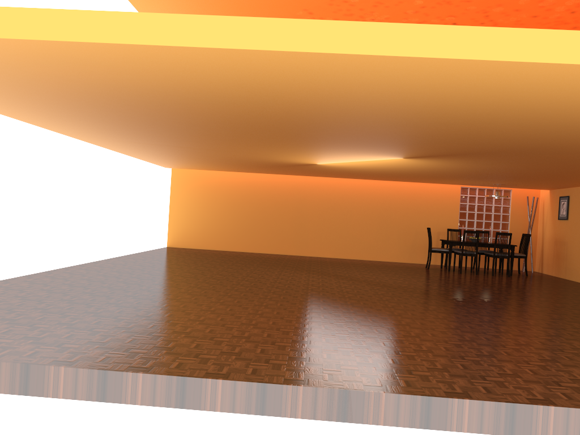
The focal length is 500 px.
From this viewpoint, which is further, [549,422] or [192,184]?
[192,184]

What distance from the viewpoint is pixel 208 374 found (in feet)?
8.76

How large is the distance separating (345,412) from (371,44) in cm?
188

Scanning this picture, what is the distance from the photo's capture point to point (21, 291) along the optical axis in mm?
4699

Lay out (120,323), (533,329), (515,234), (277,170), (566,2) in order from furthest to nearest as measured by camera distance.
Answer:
1. (515,234)
2. (277,170)
3. (566,2)
4. (533,329)
5. (120,323)

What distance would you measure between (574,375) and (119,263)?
6.18 m

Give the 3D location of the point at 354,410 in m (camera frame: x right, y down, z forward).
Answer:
(0.33, 0.99, 2.57)

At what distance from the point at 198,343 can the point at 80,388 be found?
82cm

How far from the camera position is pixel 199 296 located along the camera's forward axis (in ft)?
16.6

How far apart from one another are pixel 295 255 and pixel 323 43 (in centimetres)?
859

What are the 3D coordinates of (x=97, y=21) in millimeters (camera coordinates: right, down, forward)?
(-1008, -1029, 2634)

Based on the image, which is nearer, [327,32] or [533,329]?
[327,32]

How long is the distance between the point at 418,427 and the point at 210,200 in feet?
29.5

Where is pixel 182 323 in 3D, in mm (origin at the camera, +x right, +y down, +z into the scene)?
(-815, 807, 3815)

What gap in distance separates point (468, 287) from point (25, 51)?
20.5 ft

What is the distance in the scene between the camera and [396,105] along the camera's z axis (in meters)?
3.62

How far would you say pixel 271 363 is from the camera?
2942 millimetres

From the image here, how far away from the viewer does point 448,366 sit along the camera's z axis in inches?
123

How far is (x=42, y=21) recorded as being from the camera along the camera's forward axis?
2.65m

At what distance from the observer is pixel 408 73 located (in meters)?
2.85

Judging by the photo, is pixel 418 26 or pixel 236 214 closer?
pixel 418 26

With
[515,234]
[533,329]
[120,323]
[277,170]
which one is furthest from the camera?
[515,234]

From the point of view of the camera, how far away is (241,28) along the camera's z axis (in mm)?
2594
